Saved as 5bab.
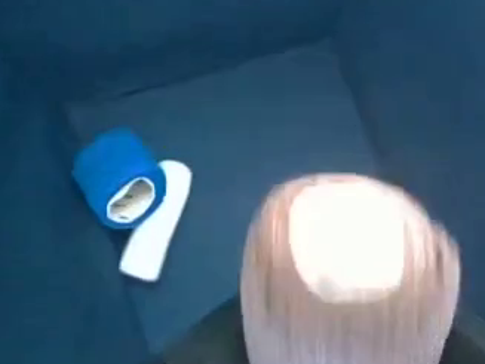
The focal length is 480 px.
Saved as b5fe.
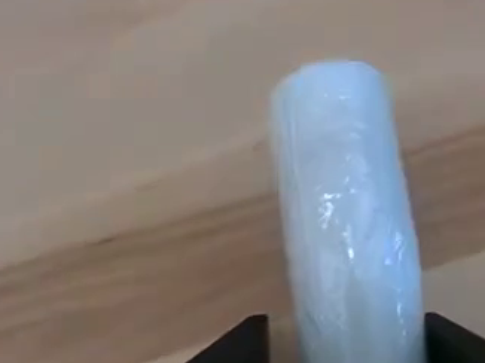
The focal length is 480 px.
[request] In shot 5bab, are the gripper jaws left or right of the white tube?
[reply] Right.
